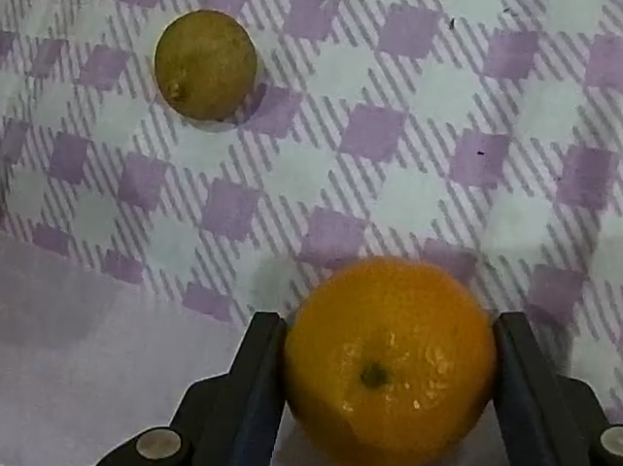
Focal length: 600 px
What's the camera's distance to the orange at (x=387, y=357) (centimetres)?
It's roughly 9.6 centimetres from the lens.
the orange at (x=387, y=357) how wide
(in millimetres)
It's about 39 millimetres across.
